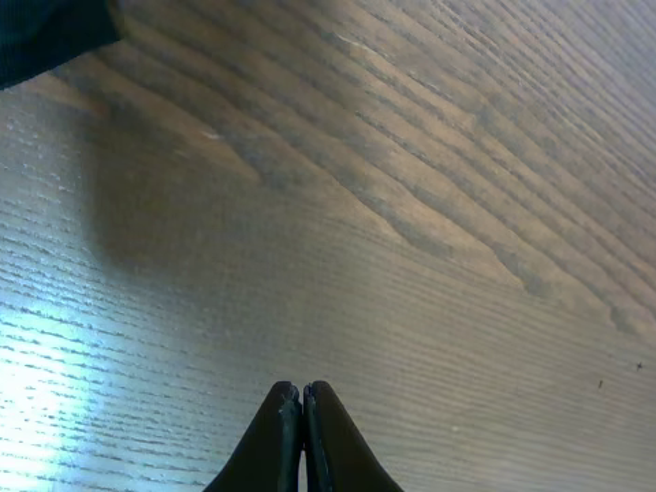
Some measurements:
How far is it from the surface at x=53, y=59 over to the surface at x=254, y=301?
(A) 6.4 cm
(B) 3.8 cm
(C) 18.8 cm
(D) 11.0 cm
D
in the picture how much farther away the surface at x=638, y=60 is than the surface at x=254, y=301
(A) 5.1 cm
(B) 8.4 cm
B
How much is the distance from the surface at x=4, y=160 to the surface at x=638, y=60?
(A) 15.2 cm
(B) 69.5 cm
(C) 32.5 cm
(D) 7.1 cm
C
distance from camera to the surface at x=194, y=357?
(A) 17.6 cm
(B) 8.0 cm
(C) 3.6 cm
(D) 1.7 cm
A
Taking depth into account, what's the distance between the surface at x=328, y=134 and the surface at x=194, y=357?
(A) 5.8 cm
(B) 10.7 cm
B
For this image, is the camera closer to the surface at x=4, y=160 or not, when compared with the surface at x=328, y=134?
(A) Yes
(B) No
A
